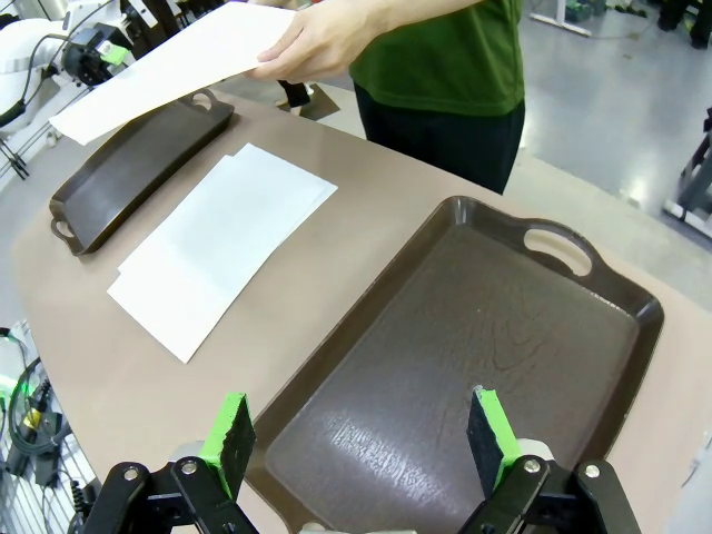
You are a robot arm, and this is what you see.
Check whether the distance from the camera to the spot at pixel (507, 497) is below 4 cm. No.
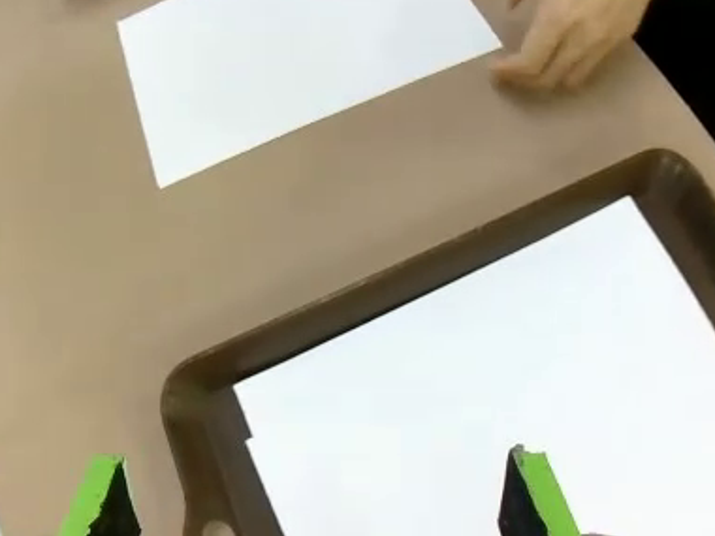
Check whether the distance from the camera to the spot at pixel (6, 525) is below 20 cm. No.
